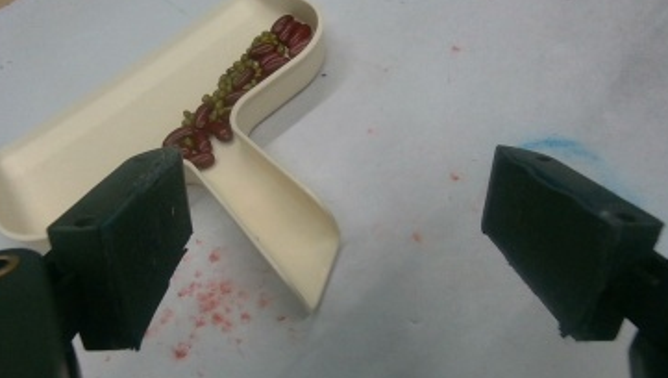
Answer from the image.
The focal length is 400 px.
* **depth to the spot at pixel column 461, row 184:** 15.4 centimetres
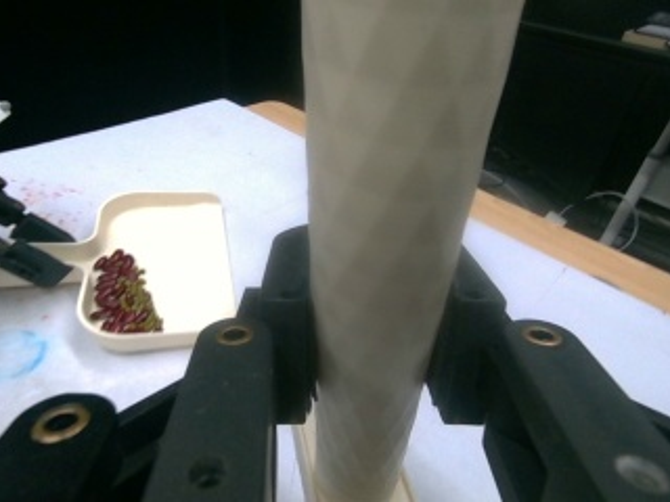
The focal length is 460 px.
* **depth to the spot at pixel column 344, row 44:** 5.0 centimetres
